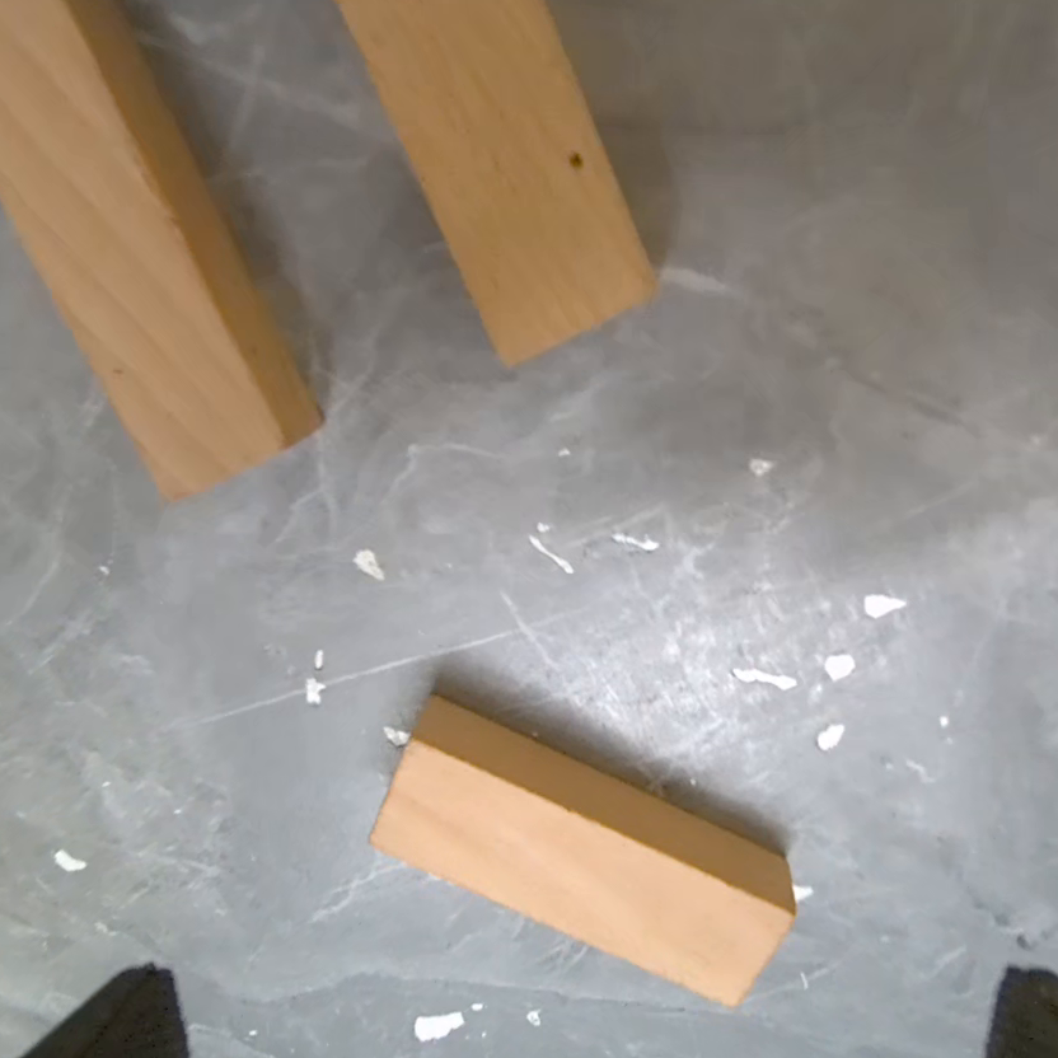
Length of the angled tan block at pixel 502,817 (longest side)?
0.074 m
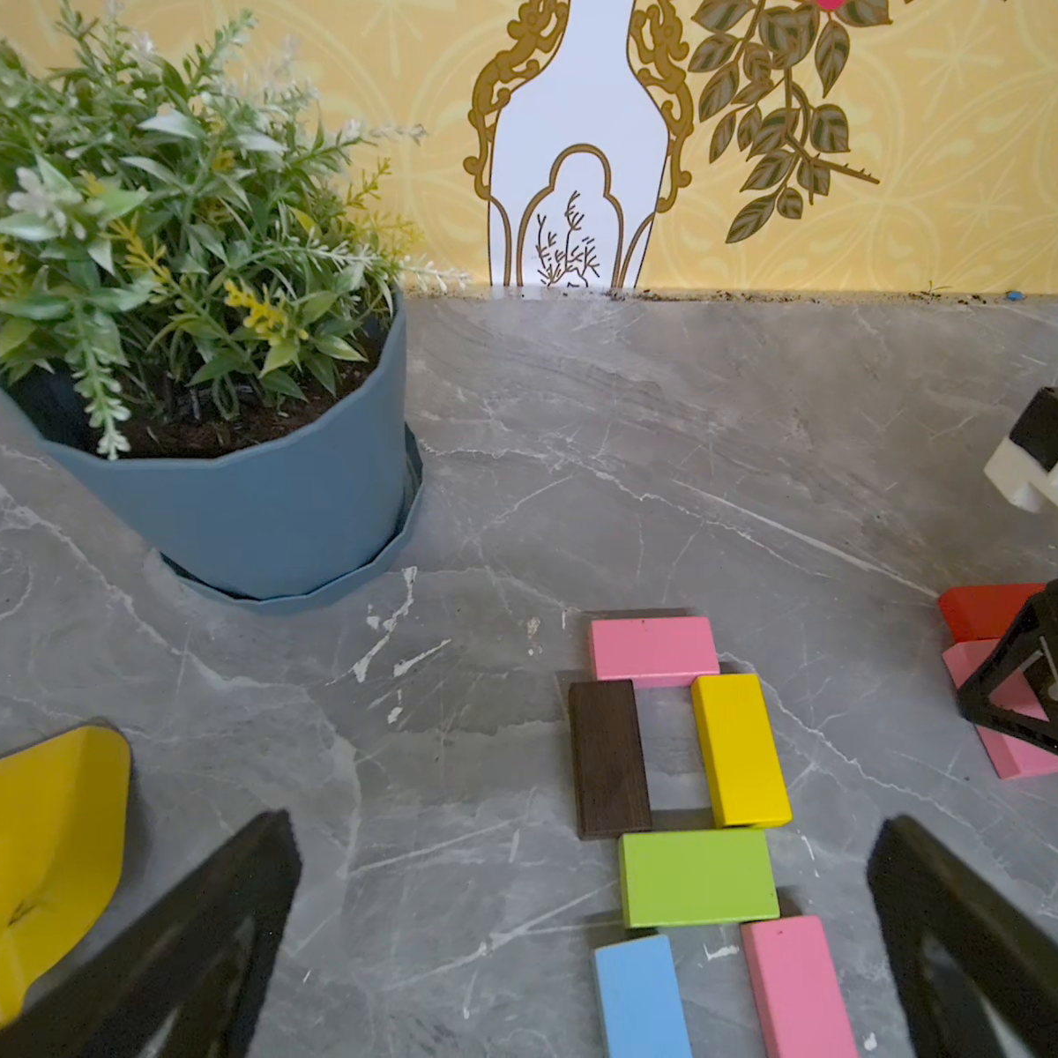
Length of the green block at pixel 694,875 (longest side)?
0.060 m
